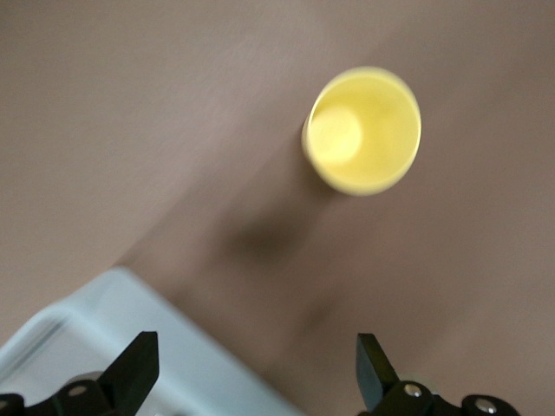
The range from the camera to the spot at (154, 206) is 11.4 inches.
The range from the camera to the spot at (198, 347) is 12.6 inches.
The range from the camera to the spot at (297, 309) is 12.8 inches.
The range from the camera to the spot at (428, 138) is 11.9 inches.
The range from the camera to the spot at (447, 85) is 11.6 inches.
